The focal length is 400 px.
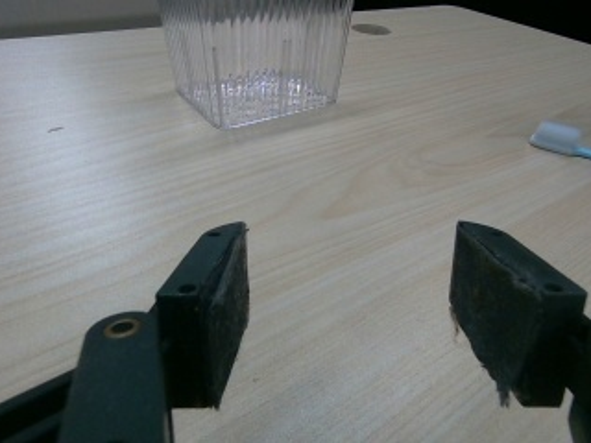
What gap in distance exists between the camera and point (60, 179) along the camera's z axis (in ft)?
0.697

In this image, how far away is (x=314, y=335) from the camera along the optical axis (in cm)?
14.7

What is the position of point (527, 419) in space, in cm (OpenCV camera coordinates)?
(7.5, 6.4, 12.5)

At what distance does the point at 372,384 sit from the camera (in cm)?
13.2

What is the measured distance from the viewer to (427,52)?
16.88 inches

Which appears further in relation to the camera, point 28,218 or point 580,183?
point 580,183

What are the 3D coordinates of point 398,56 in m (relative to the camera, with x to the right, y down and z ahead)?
(0.107, -0.172, 0.410)

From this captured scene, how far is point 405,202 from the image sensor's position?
21.3 centimetres

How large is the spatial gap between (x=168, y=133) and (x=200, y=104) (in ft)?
0.112

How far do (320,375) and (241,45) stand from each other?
0.615 feet

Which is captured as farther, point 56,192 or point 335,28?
point 335,28

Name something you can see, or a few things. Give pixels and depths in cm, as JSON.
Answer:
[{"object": "cup", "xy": [255, 56], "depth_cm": 24.3}, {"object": "toothbrush", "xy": [562, 139], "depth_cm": 26.6}]

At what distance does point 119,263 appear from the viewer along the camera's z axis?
0.170m

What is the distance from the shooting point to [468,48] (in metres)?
0.448

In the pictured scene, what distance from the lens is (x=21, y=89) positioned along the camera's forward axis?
29.6cm

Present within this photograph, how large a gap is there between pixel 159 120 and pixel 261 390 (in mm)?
201

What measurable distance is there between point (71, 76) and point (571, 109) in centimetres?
41.1

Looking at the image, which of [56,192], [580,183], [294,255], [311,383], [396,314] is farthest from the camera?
[580,183]
